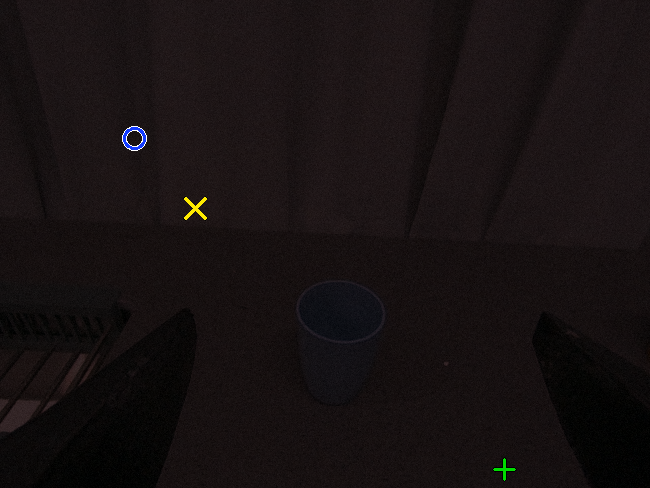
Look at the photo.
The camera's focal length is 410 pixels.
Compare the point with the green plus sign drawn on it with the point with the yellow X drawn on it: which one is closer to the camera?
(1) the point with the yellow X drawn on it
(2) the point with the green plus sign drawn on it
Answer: 2
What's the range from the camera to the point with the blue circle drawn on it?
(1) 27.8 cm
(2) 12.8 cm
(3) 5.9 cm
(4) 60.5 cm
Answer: 4
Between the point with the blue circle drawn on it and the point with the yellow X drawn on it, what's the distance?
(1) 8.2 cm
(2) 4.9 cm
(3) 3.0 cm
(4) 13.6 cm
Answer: 4
